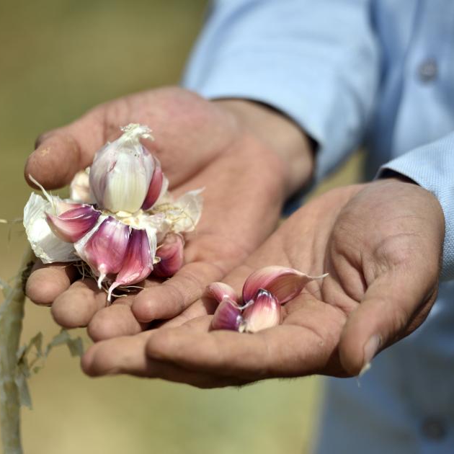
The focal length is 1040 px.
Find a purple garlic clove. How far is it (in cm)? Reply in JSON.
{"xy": [277, 282], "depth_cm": 45.1}
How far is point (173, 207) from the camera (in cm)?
50.4
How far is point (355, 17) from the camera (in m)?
0.594
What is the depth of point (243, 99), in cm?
59.4
